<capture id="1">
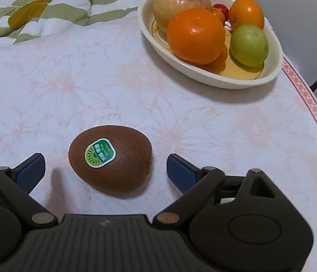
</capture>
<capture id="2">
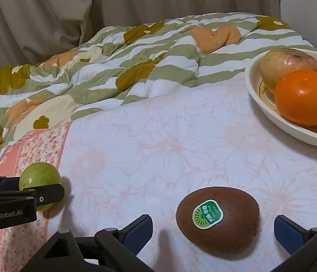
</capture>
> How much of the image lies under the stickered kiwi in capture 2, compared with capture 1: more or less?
less
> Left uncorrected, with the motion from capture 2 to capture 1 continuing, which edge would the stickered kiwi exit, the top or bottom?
top
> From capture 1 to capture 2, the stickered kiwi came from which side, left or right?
left
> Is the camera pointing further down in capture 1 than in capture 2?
yes
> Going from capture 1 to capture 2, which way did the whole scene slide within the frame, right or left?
right
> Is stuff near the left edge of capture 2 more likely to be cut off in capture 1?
yes
